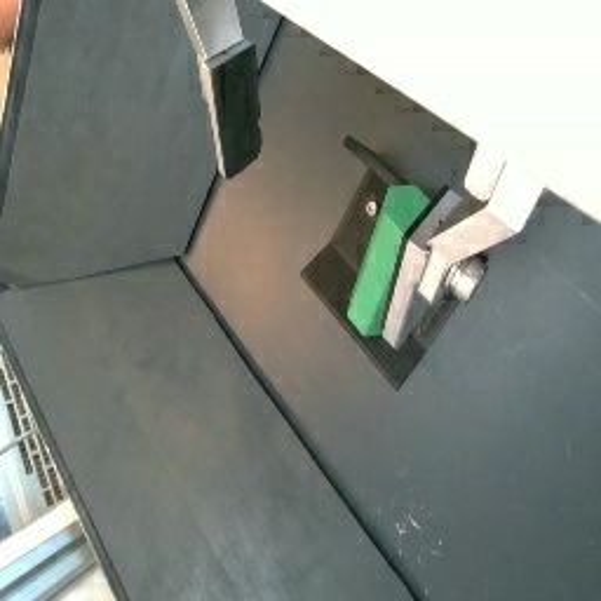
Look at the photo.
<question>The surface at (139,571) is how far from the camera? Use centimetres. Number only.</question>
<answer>35.2</answer>
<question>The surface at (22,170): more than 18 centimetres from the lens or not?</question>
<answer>yep</answer>
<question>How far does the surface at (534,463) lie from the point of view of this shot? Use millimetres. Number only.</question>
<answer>295</answer>
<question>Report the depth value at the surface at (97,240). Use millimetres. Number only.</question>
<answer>449</answer>
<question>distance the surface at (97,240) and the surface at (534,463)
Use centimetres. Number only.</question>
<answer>48.9</answer>
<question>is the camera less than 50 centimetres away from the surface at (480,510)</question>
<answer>yep</answer>
